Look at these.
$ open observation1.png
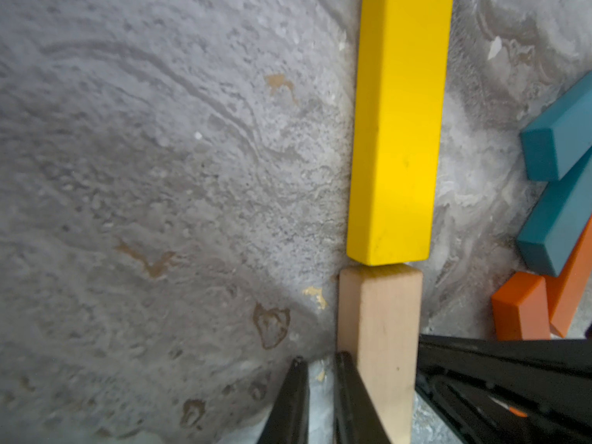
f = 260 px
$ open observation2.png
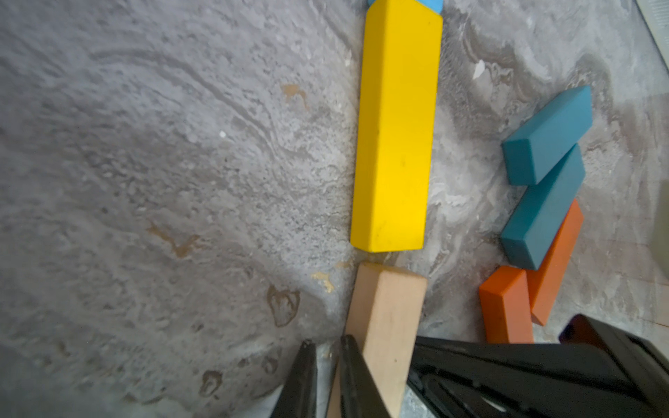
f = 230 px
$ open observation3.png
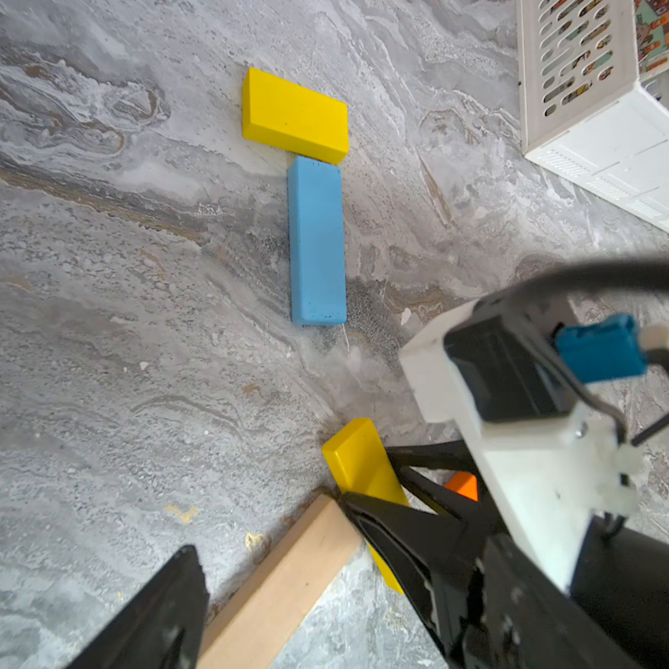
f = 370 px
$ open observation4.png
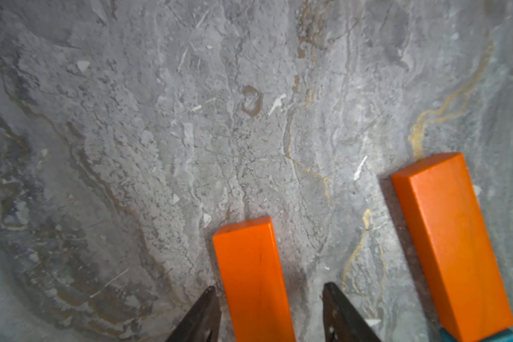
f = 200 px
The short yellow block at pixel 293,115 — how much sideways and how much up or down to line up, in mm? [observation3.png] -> Left 28 millimeters and up 99 millimeters.
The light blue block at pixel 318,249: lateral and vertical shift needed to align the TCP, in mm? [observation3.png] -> Left 15 millimeters and up 37 millimeters.
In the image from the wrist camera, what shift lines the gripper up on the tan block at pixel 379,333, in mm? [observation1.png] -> Right 20 millimeters and up 14 millimeters.
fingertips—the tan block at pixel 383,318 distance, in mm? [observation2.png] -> 25 millimeters.
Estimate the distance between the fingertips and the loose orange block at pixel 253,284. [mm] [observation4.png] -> 9 millimeters.
